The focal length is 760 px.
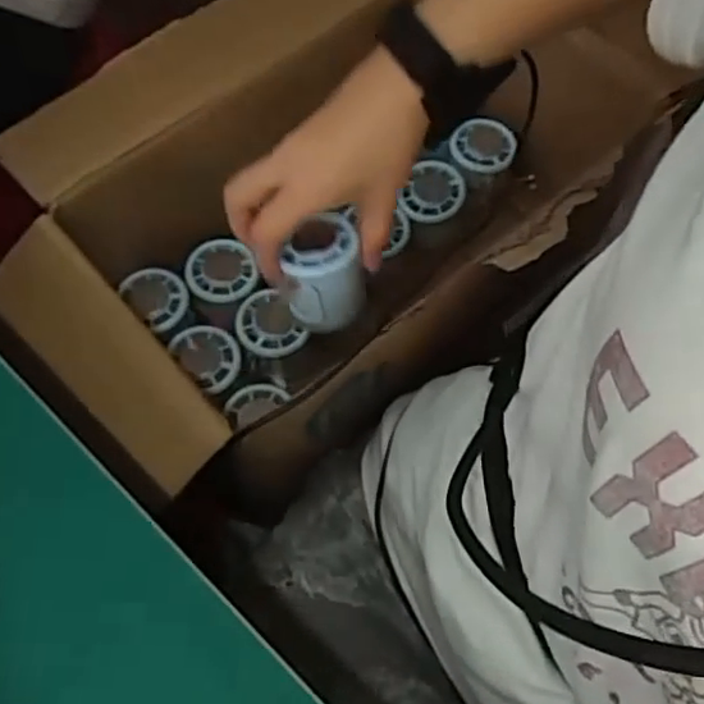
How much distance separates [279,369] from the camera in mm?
599

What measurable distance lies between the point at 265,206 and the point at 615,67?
29.1 centimetres

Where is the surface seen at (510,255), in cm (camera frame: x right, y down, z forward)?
(9.6, -5.9, 46.5)

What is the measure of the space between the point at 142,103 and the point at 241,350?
0.207 metres

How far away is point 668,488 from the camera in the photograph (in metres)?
0.201

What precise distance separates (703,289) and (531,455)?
0.160 m

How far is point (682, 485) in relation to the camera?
19.6cm

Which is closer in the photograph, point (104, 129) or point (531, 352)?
point (531, 352)

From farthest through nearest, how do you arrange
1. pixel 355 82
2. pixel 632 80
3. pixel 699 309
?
1. pixel 632 80
2. pixel 355 82
3. pixel 699 309

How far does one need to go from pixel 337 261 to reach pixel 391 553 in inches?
7.27

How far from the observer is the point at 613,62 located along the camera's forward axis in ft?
1.817

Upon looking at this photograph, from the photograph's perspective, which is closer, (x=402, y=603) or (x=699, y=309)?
(x=699, y=309)

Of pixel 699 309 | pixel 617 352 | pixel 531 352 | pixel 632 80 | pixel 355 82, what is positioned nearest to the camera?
pixel 699 309

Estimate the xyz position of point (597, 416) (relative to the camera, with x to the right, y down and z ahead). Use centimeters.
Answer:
(7.3, 1.9, 22.7)

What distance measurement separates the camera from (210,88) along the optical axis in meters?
0.600

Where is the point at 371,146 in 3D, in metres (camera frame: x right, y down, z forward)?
(0.011, -0.114, 0.424)

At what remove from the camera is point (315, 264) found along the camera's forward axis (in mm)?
467

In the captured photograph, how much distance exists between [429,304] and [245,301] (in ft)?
0.590

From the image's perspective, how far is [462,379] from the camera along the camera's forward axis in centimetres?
47.3

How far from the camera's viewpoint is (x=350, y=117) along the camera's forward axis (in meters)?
0.419

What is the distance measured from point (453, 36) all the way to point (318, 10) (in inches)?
9.52

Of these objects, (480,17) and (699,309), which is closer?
(699,309)

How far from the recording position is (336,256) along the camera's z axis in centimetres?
47.2
